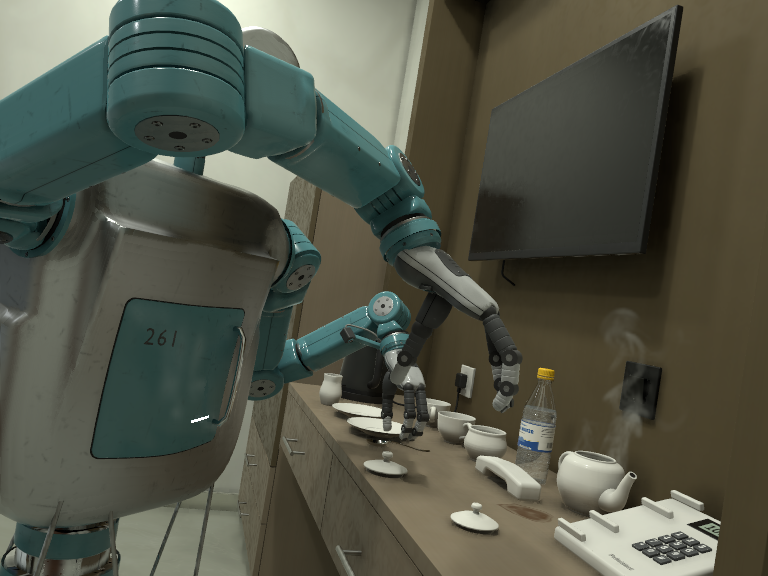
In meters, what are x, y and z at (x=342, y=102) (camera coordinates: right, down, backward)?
(-0.197, -0.879, -3.043)

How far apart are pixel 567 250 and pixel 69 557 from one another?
1.00 metres

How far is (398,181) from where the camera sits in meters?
0.65

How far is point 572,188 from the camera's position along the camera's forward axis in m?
1.32

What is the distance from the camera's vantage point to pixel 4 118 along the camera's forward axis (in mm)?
515

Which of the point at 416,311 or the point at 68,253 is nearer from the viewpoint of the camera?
the point at 68,253

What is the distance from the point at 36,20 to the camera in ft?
8.80

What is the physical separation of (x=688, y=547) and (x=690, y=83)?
30.58 inches

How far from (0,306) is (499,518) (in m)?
0.73

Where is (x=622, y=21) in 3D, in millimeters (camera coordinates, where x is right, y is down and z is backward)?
(508, -568, -1368)

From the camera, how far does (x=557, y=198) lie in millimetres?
1369

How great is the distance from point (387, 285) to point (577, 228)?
915 millimetres

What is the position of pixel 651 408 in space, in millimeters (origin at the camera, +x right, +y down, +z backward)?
(451, 203, -1084)

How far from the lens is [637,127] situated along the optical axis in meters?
1.14

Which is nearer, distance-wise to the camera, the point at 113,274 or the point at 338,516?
the point at 113,274

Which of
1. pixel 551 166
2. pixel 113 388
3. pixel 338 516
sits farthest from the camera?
pixel 551 166

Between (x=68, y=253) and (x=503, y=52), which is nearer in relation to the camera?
(x=68, y=253)

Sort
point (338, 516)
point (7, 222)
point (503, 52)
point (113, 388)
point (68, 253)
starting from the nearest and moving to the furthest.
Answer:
point (7, 222), point (68, 253), point (113, 388), point (338, 516), point (503, 52)

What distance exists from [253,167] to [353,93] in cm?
59.9

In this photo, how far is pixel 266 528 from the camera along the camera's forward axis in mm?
2105

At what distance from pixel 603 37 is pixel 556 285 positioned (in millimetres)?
561

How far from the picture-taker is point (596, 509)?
1.04 meters

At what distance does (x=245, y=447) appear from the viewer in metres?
2.96
